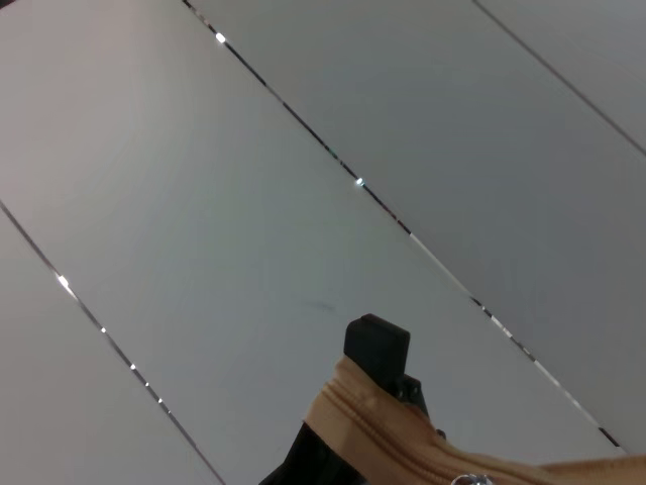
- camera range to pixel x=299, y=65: 84.6 cm
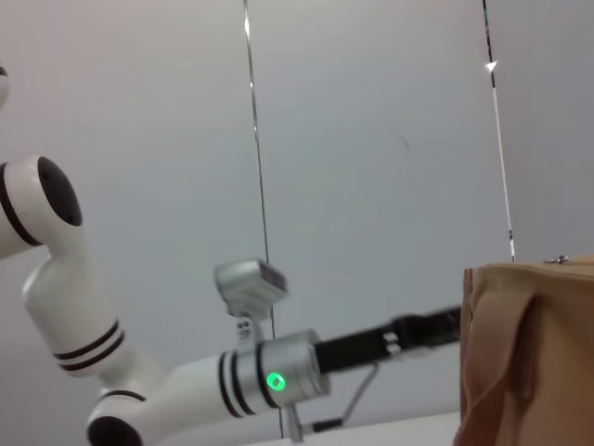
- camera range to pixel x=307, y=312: 81.6 cm
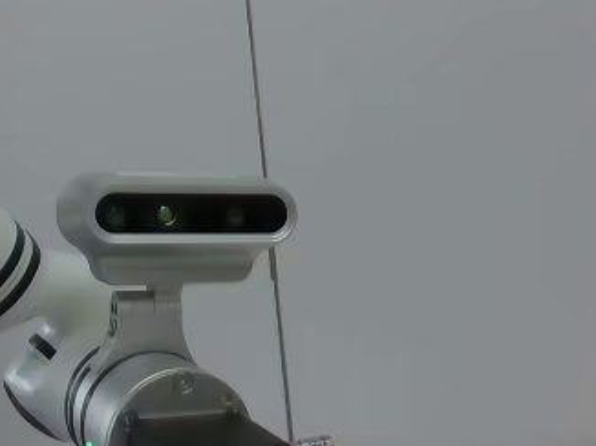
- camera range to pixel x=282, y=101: 82.1 cm
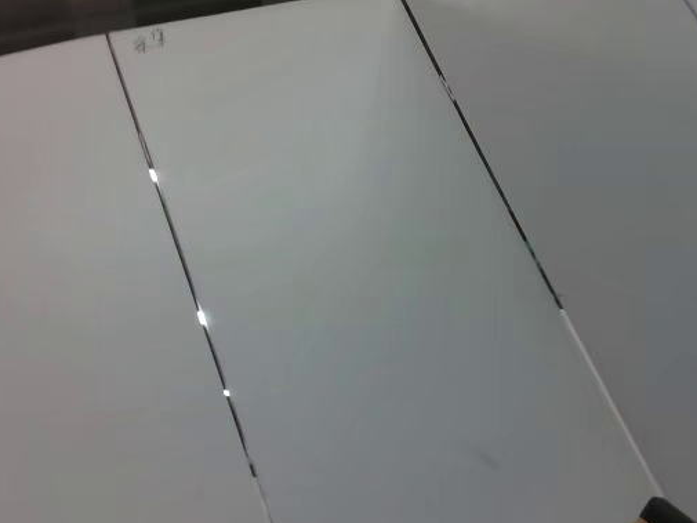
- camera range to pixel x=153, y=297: 91.0 cm
